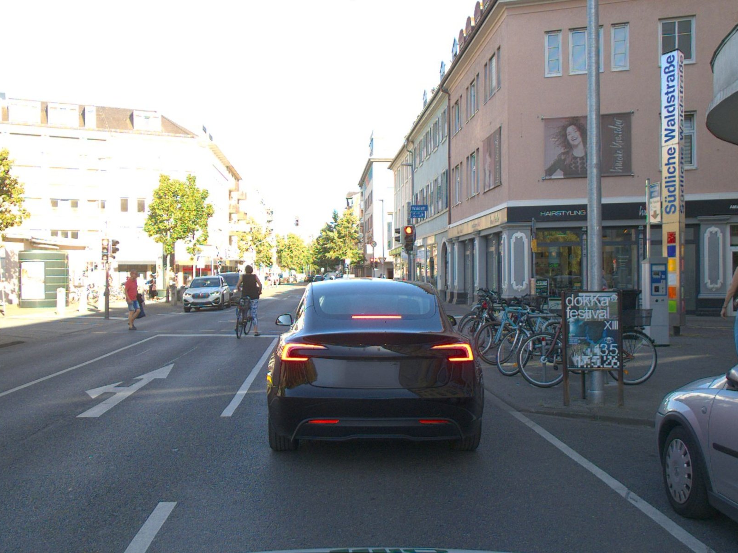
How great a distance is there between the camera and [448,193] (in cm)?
4072

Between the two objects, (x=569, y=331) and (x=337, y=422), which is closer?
(x=337, y=422)

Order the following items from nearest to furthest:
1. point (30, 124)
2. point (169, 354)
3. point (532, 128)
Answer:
point (169, 354) < point (532, 128) < point (30, 124)

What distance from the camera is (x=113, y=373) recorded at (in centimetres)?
1182

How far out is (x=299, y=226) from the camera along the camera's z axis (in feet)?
213

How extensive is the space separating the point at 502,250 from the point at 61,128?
6420 centimetres

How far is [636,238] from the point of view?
26595 mm

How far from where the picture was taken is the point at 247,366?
1234cm

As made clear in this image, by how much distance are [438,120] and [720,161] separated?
20339mm

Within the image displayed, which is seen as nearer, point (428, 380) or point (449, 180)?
point (428, 380)

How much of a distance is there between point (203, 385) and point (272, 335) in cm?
814

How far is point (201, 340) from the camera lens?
17390mm

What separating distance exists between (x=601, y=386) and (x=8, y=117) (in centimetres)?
8118

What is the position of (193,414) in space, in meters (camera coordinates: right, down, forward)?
(-1.91, 1.44, 8.10)

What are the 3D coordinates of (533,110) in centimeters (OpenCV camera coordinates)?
(600, -577, 2730)

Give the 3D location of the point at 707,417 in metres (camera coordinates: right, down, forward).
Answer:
(2.10, 0.83, 4.68)

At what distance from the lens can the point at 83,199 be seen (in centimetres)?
7880

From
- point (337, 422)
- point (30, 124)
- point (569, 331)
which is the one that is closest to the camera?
point (337, 422)

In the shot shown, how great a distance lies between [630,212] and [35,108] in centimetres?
6945

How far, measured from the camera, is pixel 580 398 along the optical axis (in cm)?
907

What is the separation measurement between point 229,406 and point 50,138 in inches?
3046

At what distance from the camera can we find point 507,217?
1084 inches

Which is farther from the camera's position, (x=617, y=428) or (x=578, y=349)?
(x=578, y=349)
